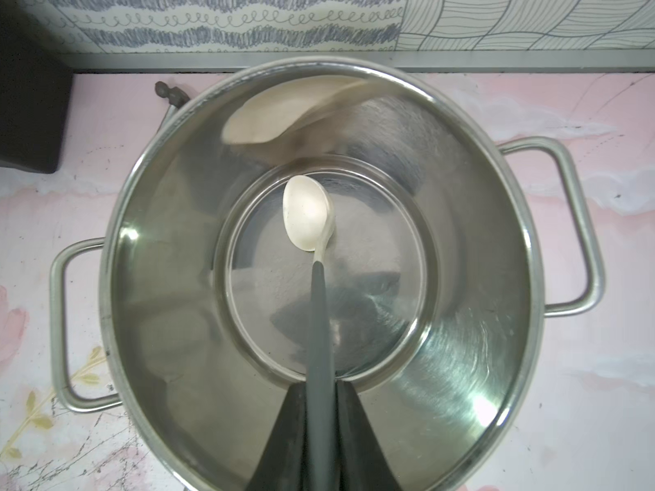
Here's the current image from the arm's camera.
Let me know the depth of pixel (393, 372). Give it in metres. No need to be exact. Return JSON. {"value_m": 0.31}
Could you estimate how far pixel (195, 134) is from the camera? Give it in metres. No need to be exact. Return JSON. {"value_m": 0.19}
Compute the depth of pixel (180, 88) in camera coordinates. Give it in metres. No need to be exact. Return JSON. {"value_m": 0.36}
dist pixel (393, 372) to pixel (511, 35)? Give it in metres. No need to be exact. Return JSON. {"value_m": 0.40}
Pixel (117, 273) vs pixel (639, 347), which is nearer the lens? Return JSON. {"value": "pixel (117, 273)"}
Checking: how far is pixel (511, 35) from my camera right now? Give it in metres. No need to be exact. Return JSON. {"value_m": 0.33}
